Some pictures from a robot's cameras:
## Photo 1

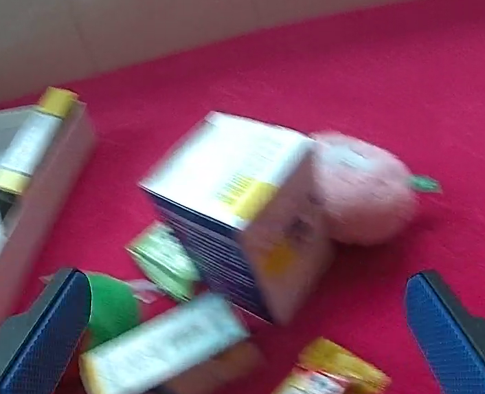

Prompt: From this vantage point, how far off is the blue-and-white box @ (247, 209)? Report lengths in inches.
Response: Approximately 5.6 inches.

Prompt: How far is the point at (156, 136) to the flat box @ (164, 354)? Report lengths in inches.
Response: I get 8.3 inches.

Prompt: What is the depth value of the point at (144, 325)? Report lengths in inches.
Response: The point at (144, 325) sits about 8.3 inches away.

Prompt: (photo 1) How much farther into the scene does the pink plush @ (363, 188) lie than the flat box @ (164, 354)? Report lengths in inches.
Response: by 1.2 inches

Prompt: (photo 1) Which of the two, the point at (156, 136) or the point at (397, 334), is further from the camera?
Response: It's the point at (156, 136).

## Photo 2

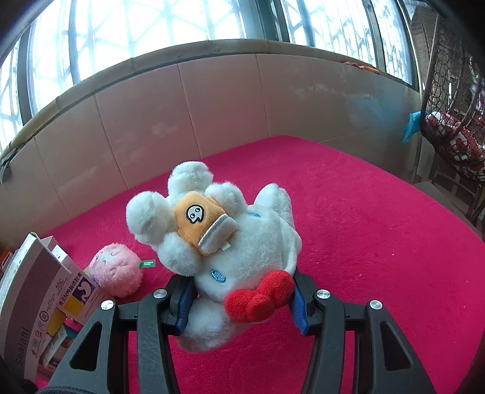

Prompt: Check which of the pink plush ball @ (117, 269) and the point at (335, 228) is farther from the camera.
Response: It would be the point at (335, 228).

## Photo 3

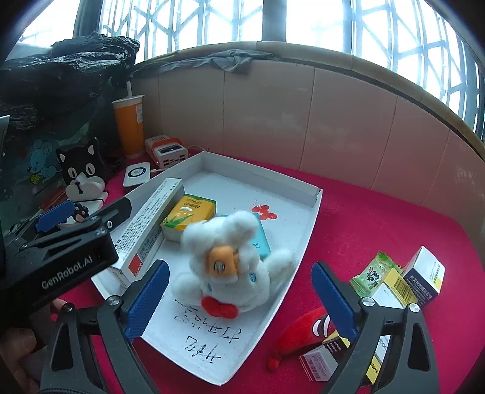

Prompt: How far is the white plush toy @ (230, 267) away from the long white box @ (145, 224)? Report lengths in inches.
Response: About 4.7 inches.

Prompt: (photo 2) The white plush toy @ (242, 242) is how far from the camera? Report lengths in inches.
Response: Approximately 3.4 inches.

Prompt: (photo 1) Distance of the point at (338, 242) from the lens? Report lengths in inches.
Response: 8.0 inches or so.

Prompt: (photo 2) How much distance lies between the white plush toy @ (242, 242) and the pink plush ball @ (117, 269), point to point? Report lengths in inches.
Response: Roughly 5.4 inches in a straight line.

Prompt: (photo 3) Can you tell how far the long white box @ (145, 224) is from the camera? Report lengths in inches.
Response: 7.7 inches.

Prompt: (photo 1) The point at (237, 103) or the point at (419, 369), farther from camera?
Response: The farther one is the point at (237, 103).

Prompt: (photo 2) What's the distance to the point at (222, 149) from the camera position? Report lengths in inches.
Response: Roughly 17.5 inches from the viewpoint.

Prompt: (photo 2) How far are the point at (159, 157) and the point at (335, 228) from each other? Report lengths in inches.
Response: That's roughly 15.0 inches.

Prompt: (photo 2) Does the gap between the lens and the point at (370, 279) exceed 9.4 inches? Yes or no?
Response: No.

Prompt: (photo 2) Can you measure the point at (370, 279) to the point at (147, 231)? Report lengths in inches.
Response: Approximately 6.9 inches.

